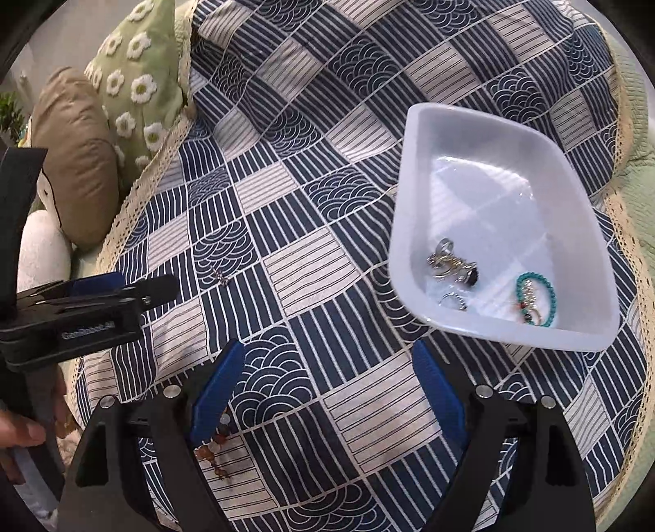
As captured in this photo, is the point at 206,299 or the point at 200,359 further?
the point at 206,299

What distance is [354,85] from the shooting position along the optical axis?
26.2 cm

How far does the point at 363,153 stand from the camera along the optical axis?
0.31m

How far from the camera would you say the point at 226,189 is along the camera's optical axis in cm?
31.8

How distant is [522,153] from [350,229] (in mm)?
264

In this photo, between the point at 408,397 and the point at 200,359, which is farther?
the point at 200,359

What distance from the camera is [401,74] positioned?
0.762ft

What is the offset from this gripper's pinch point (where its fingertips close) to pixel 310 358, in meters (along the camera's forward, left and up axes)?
(0.061, 0.013, -0.031)

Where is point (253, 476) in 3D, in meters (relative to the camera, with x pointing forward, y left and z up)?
(0.146, 0.058, -0.163)

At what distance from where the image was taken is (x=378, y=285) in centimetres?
21.2

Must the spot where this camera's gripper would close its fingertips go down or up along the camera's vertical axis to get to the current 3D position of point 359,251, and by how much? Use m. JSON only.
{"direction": "up", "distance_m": 0.055}

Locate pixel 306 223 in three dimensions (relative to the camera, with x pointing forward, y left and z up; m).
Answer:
(0.261, 0.020, 0.051)

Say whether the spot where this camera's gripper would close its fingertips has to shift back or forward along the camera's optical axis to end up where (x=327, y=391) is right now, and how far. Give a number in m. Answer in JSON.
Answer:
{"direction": "forward", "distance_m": 0.046}

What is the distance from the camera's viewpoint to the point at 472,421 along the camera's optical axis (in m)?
0.06

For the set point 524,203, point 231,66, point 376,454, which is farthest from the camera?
point 231,66

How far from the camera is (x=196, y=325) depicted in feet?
0.72

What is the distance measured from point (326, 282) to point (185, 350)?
0.15 metres

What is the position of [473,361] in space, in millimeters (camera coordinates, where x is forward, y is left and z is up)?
(166, -117, -71)

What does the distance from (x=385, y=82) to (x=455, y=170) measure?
0.14 meters

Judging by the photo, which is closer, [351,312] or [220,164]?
[351,312]

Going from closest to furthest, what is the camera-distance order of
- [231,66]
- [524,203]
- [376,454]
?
[376,454] < [524,203] < [231,66]

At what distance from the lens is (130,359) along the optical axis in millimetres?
208

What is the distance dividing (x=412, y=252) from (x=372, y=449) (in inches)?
5.61

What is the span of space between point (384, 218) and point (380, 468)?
0.736ft

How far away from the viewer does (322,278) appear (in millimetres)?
225

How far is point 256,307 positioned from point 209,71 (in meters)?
0.39

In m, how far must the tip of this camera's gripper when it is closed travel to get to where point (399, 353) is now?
0.08
